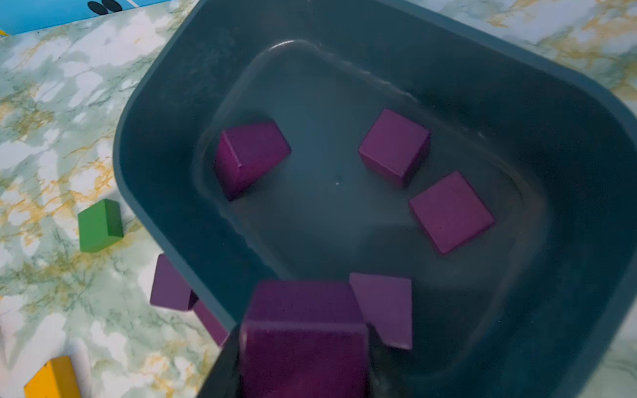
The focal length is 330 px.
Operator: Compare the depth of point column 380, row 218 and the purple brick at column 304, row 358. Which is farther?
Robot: point column 380, row 218
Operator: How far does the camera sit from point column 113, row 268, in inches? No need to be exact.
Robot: 10 in
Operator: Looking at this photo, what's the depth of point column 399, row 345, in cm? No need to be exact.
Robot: 16 cm
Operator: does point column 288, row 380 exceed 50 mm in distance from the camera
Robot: yes
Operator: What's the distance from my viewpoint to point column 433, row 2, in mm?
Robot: 226 mm
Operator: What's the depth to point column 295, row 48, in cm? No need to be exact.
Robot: 24 cm
